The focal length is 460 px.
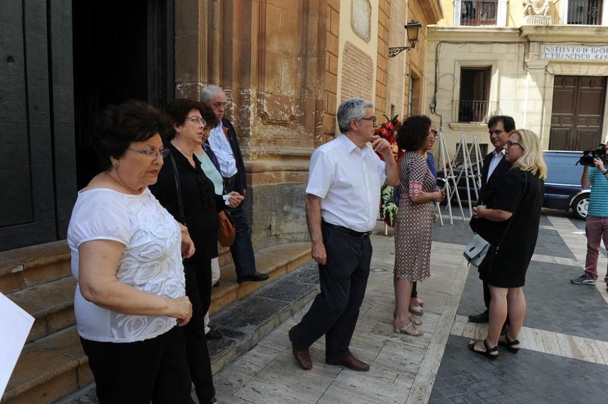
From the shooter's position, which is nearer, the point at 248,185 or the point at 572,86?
the point at 248,185

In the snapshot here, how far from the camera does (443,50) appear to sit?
1898 cm

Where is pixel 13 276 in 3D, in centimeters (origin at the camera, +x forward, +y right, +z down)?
(281, -178, 46)

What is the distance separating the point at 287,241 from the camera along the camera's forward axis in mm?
5645

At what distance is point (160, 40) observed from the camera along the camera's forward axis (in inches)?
184

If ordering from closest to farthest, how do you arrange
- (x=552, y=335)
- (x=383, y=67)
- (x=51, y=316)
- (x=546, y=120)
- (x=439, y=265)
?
(x=51, y=316) → (x=552, y=335) → (x=439, y=265) → (x=383, y=67) → (x=546, y=120)

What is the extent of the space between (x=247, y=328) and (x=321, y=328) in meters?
0.71

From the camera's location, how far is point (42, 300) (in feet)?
9.16

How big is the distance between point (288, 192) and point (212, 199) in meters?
3.07

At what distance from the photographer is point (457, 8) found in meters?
19.3

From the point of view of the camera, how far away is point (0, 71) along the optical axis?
2.94 meters

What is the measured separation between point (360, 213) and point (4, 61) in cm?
249

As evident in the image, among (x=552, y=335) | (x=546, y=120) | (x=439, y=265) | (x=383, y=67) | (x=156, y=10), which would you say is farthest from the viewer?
(x=546, y=120)

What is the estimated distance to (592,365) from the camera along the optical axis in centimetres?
335

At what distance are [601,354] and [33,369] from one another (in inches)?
152

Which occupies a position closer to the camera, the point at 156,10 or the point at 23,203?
the point at 23,203

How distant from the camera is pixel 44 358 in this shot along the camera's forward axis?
8.05 ft

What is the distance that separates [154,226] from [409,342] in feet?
8.54

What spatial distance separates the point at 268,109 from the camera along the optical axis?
5.38 metres

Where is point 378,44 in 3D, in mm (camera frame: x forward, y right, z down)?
(9281, 1504, -3191)

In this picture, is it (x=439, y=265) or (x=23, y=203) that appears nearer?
(x=23, y=203)

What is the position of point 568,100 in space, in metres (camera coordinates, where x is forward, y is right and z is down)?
(18.47, 10.61, -4.08)

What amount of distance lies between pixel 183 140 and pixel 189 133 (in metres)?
0.05
